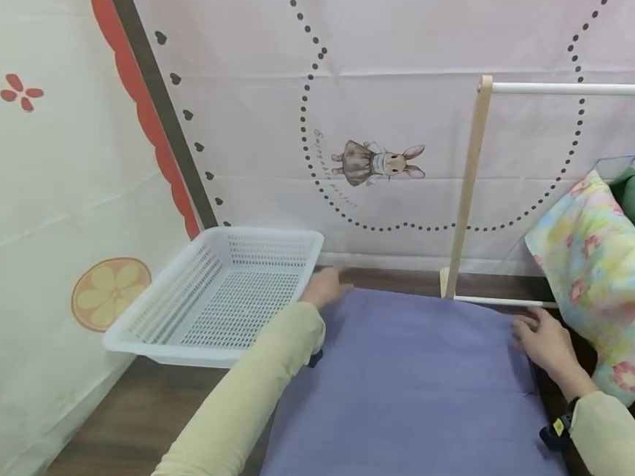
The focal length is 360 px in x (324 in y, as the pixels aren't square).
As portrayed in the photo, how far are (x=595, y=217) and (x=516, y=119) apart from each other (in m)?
0.226

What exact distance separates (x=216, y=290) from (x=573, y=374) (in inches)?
26.39

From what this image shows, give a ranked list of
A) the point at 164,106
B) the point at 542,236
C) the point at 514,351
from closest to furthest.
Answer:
the point at 514,351 < the point at 542,236 < the point at 164,106

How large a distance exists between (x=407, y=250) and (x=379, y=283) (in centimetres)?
17.1

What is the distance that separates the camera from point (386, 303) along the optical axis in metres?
0.649

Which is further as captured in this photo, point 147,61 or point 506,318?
point 147,61

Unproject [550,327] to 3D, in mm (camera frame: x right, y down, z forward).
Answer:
(335, 144, 459)

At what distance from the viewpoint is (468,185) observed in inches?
18.93

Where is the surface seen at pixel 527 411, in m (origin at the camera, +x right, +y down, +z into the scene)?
(0.301, 0.280, 0.460)

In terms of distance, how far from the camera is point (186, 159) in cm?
73.7

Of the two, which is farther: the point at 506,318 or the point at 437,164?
the point at 437,164

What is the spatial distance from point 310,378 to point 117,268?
1.179 ft

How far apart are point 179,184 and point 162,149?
0.077m

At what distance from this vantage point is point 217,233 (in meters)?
0.838

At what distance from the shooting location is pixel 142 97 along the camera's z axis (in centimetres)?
63.9

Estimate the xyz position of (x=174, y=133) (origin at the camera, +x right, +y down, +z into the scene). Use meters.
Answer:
(-0.248, -0.207, 0.704)

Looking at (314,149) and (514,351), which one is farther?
(314,149)

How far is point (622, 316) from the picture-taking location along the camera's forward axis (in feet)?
1.303

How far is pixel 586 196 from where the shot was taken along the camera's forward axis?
0.535m

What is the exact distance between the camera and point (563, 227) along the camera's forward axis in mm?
575

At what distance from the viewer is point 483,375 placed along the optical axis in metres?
0.506

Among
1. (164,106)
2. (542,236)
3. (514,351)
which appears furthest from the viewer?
(164,106)

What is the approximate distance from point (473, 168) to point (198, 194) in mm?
552
